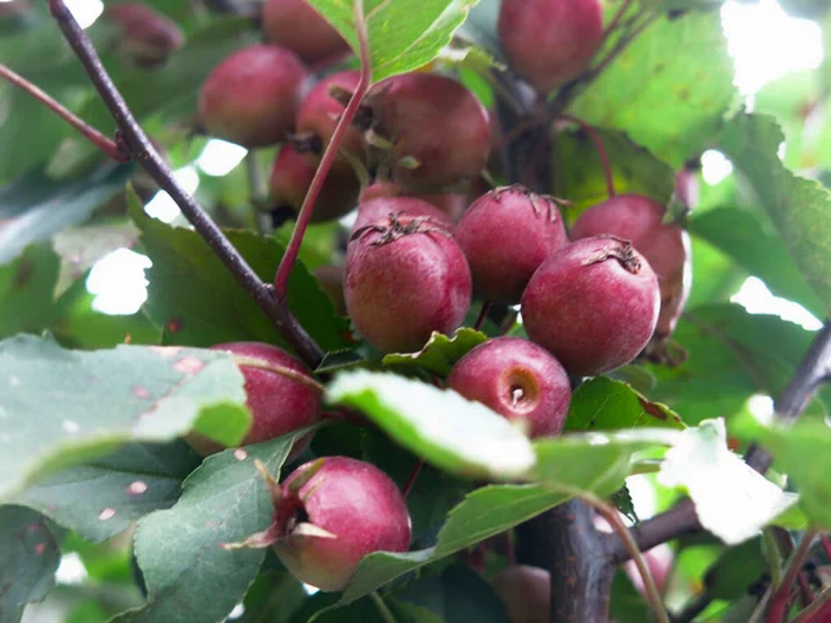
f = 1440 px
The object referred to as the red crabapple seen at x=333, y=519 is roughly 0.033 meters long.
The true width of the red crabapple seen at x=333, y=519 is 0.022 meters.
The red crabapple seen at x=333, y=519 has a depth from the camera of 0.253 meters.
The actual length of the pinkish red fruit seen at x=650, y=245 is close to 0.028 meters.
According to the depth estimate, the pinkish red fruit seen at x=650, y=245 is 0.321 meters from the camera.
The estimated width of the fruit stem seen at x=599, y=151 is 0.002 meters.
